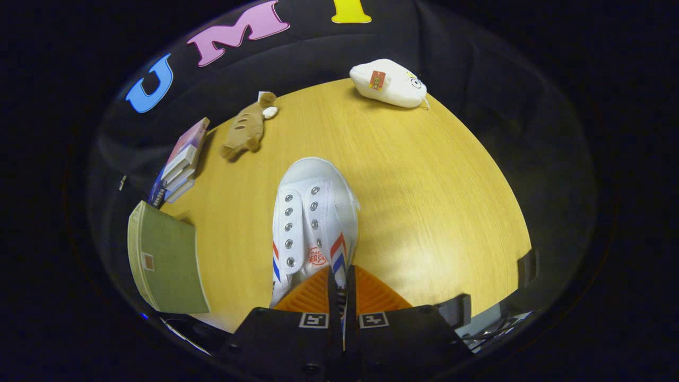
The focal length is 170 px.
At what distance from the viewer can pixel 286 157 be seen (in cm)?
34.7

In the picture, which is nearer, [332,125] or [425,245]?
[425,245]

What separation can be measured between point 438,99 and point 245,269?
1073 mm

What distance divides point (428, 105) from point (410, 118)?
0.085 metres

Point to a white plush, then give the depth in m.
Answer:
(390,83), 0.278 m

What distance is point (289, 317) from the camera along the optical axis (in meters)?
0.061

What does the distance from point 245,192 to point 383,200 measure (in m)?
0.276

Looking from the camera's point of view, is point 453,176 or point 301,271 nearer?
point 301,271

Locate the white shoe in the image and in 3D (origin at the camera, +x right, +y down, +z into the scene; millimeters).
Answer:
(313, 212), at (-26, 14, 145)

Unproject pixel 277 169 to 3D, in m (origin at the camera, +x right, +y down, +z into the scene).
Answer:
(-0.138, -0.067, 0.335)

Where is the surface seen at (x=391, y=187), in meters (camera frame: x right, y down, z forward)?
(0.074, -0.019, 0.266)

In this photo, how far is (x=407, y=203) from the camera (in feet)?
0.813

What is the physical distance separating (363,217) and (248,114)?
0.436 metres

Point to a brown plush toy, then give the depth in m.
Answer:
(247, 127), 0.353 m

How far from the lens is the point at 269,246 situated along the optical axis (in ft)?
0.850

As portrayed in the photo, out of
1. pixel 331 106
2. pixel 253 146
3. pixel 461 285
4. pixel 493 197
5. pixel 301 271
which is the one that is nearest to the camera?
pixel 301 271

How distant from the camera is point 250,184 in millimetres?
333

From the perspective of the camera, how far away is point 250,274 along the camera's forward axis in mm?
241

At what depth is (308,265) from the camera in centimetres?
13.1

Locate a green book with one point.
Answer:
(164,260)

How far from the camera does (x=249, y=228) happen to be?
283mm

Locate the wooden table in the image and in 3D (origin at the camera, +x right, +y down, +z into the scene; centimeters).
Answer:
(424, 185), at (12.7, -2.2, 25.4)
